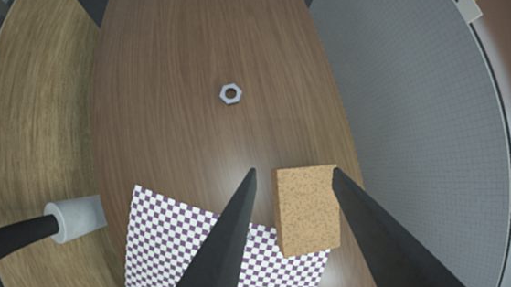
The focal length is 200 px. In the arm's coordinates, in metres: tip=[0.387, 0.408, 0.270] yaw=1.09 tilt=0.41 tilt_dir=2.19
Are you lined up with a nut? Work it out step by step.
Nut: pixel (227, 90)
Where the gripper would land: (262, 171)
Offset right in the picture ≈ -0.063 m
Offset up in the picture ≈ 0.132 m
Picture right, in the arm's axes = (cos(yaw), sin(yaw)) = (cos(1.09), sin(1.09)) = (0.462, 0.887)
Picture up, in the arm's axes = (-sin(yaw), cos(yaw)) = (-0.887, 0.462)
Move = offset right × picture right + offset up × picture up = -0.063 × (0.462, 0.887) + 0.132 × (-0.887, 0.462) = (-0.146, 0.005) m
Goal = tip + move = (0.387, 0.408) + (-0.146, 0.005) = (0.241, 0.413) m
Distance to move = √((-0.146)² + 0.005²) = 0.146 m
Lined up (within 0.02 m)? 0.146 ≥ 0.02, so no
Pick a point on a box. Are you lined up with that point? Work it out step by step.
Box: pixel (305, 209)
Where the gripper would land: (262, 171)
Offset right in the picture ≈ 0.056 m
Offset up in the picture ≈ -0.054 m
Picture right, in the arm's axes = (cos(yaw), sin(yaw)) = (cos(1.09), sin(1.09)) = (0.462, 0.887)
Picture up, in the arm's axes = (-sin(yaw), cos(yaw)) = (-0.887, 0.462)
Move = offset right × picture right + offset up × picture up = 0.056 × (0.462, 0.887) + (-0.054) × (-0.887, 0.462) = (0.074, 0.025) m
Goal = tip + move = (0.387, 0.408) + (0.074, 0.025) = (0.461, 0.433) m
Distance to move = √(0.074² + 0.025²) = 0.078 m
Lined up (within 0.02 m)? 0.078 ≥ 0.02, so no
